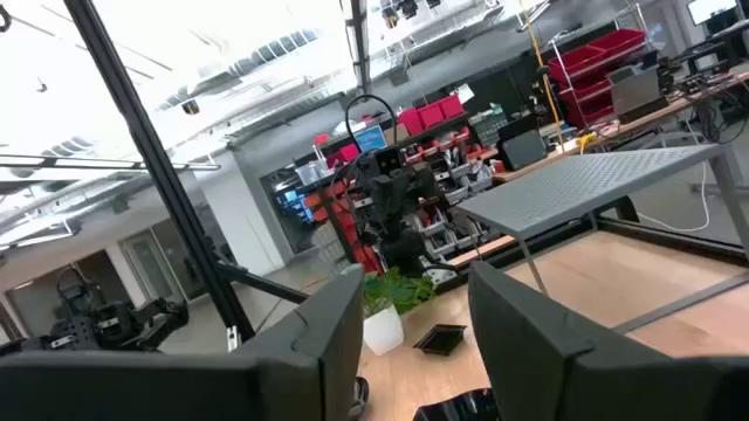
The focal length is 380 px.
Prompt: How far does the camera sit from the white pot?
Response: 60.0 centimeters.

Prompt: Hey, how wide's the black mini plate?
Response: The black mini plate: about 6.4 centimeters.

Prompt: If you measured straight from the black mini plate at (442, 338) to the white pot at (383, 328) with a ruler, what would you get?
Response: Approximately 9.7 centimeters.

